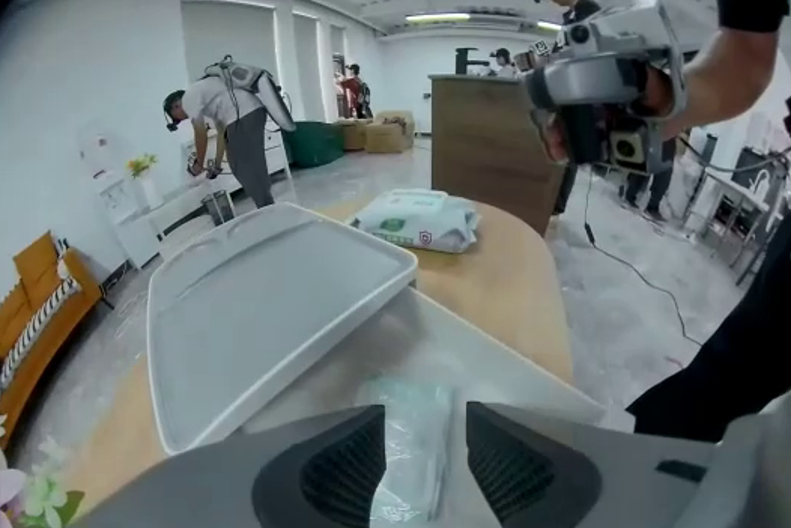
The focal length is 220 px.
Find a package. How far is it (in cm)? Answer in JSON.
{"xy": [436, 221], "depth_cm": 30.7}
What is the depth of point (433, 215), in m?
0.309
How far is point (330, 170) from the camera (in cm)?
257.5
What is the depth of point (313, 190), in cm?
203.2
